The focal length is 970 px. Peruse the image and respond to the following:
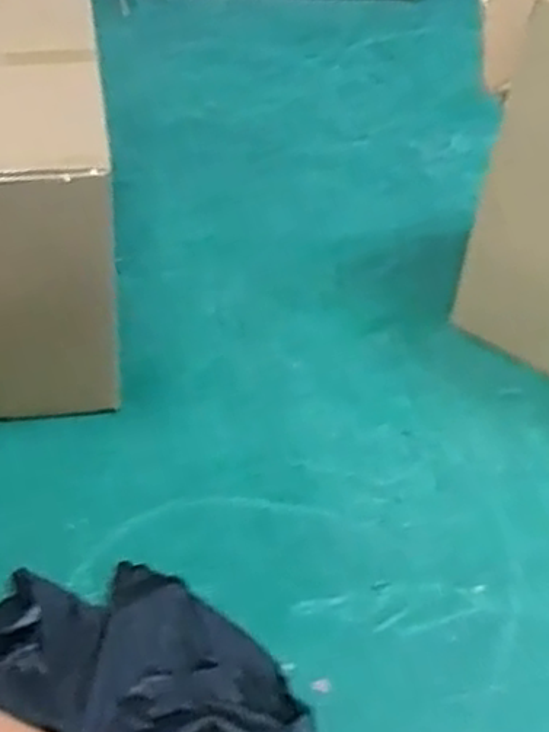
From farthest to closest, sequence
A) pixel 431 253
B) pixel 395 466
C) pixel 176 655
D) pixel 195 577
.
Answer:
1. pixel 431 253
2. pixel 395 466
3. pixel 195 577
4. pixel 176 655

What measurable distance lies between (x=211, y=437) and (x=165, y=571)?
0.22 metres

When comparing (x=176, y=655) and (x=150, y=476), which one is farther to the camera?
(x=150, y=476)

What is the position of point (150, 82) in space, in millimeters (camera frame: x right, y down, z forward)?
(-265, -607, 2021)

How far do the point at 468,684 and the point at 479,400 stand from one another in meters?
0.46

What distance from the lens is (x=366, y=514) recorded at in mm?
1283

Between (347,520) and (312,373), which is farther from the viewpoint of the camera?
(312,373)

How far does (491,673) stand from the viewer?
1127 millimetres

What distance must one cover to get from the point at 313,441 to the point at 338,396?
0.10 metres

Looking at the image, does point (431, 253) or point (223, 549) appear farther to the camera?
point (431, 253)

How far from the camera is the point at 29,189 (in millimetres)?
1113

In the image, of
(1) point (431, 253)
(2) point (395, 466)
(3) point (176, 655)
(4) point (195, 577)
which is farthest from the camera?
(1) point (431, 253)

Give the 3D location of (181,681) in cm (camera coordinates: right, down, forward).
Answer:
(-10.4, 34.1, 106.0)

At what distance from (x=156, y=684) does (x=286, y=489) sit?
1.114ft

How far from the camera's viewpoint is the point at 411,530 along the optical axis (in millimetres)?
1275

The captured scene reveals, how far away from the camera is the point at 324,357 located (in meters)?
1.51

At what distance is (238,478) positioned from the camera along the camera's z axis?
51.51 inches

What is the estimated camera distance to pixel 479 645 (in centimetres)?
115.4

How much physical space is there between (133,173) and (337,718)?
106.1 cm

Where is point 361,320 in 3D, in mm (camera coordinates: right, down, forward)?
(134, -74, 1565)

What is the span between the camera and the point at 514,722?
108.6 cm

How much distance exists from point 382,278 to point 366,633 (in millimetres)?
663

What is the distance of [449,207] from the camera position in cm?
181.2
